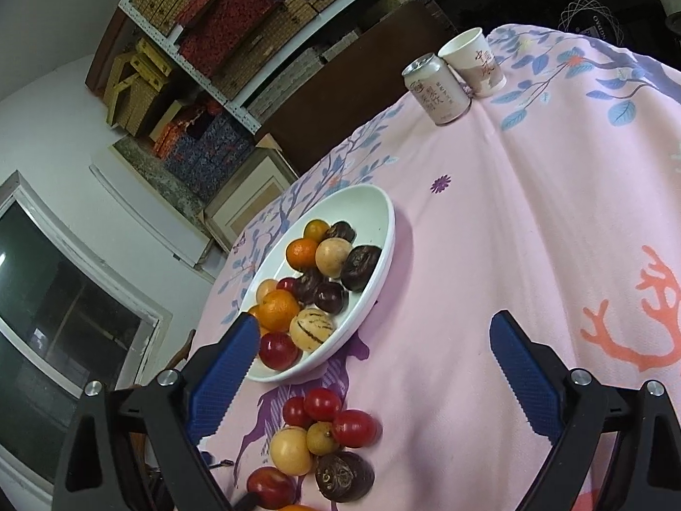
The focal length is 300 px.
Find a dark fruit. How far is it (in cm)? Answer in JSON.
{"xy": [362, 260], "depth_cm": 26.7}
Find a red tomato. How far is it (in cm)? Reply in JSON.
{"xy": [323, 404], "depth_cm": 19.8}
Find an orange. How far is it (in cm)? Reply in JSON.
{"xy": [280, 307], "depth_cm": 29.9}
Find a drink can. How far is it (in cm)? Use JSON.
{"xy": [429, 79], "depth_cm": 34.8}
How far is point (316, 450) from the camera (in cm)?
17.2
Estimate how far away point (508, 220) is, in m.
0.219
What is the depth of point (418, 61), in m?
0.367
